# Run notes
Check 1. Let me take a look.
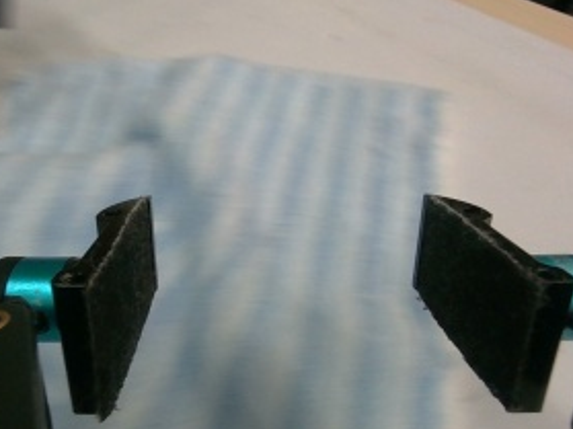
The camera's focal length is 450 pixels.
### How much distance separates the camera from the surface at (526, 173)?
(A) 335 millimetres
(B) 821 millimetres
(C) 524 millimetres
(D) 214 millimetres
(D)

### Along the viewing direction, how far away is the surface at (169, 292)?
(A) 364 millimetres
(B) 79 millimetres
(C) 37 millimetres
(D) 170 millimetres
(D)

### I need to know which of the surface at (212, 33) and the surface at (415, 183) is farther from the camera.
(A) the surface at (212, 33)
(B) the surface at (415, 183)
(A)

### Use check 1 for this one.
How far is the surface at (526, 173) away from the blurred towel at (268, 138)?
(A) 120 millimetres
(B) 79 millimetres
(A)

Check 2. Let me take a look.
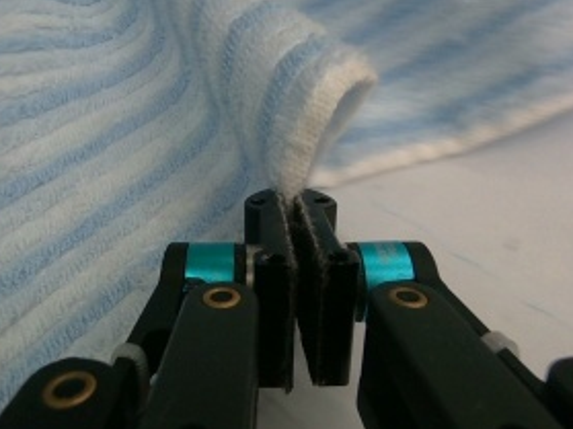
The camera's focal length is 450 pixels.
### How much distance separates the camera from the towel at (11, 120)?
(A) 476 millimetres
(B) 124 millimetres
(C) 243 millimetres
(B)

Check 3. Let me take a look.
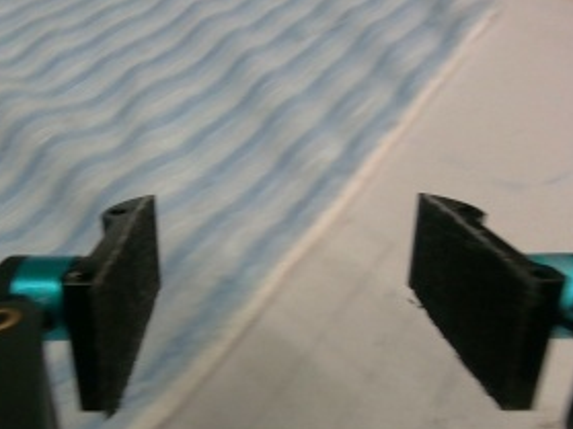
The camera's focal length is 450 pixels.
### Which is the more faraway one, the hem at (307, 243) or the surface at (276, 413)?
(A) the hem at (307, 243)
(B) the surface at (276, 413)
(A)

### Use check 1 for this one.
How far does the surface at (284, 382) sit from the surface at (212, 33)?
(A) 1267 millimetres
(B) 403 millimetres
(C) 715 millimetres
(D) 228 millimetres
(D)

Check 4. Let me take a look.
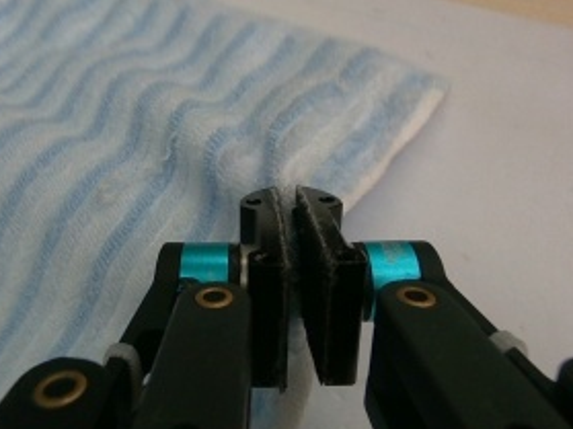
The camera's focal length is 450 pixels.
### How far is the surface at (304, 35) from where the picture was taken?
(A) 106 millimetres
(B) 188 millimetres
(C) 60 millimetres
(B)

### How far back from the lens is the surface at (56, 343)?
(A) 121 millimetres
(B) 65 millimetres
(A)

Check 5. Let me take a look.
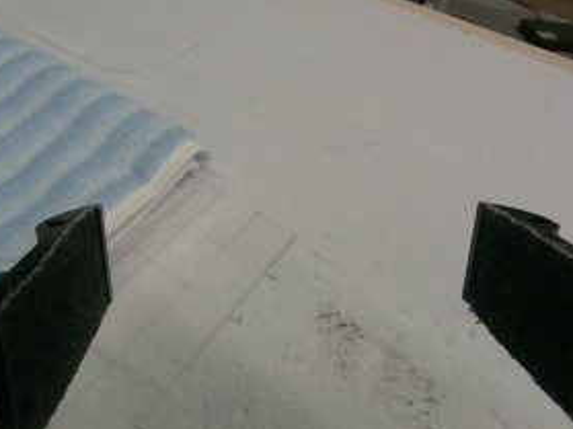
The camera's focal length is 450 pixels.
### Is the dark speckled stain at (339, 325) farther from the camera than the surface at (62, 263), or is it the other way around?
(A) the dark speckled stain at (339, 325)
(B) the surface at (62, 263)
(A)

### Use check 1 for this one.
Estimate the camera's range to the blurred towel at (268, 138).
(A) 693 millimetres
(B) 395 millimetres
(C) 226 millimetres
(C)

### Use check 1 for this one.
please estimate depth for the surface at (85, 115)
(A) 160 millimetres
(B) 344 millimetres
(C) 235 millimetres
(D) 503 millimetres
(C)

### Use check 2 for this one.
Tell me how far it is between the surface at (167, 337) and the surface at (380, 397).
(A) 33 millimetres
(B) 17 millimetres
(A)

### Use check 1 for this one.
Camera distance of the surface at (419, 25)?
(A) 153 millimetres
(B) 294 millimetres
(B)

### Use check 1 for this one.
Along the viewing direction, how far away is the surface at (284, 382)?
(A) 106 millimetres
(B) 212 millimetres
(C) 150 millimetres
(C)

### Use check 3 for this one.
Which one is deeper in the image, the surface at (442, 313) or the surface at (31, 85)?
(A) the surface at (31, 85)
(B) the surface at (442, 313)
(A)

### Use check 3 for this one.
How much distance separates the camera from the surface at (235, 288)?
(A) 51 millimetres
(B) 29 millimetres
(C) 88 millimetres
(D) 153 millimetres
(D)

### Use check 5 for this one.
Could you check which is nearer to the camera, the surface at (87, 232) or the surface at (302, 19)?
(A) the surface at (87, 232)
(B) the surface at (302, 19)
(A)

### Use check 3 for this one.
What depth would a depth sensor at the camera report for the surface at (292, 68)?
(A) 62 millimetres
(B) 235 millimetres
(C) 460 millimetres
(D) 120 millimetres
(B)

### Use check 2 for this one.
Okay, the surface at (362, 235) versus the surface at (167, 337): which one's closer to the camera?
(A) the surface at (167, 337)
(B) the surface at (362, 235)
(A)

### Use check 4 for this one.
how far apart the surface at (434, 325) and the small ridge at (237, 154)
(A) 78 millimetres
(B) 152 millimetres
(A)

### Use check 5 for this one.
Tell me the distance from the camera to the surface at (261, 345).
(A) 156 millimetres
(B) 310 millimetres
(A)

